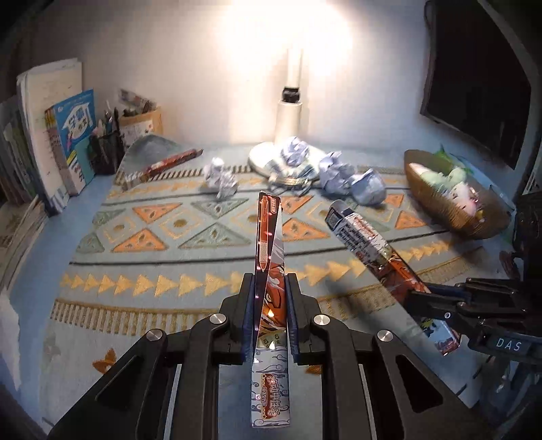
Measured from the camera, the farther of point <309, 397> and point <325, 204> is point <325, 204>.
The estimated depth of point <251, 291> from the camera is 97 millimeters.
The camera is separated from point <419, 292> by 123 millimeters.
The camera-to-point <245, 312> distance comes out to 79 millimeters.
